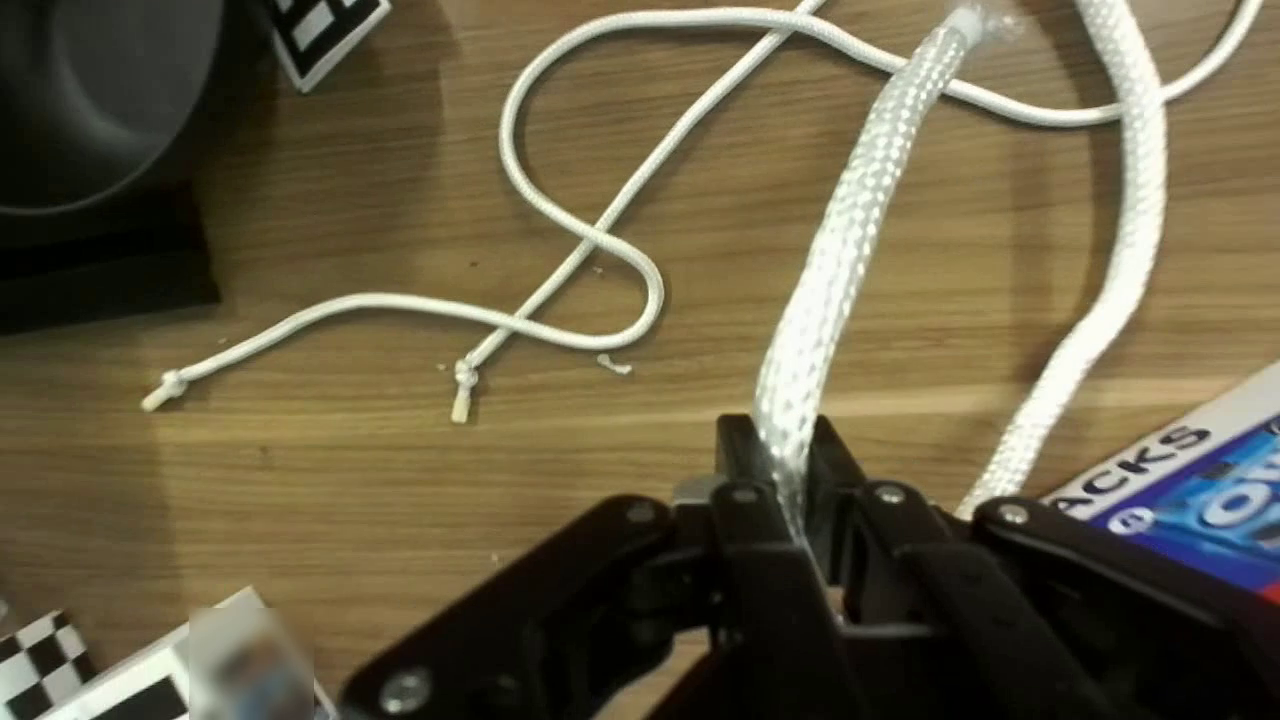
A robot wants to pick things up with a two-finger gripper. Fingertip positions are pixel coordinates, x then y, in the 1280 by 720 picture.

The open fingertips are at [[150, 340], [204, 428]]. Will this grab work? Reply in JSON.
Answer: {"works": true}

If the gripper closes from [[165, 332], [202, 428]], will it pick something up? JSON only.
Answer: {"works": true}

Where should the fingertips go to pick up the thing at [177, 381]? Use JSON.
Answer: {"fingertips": [[152, 332], [219, 426]]}

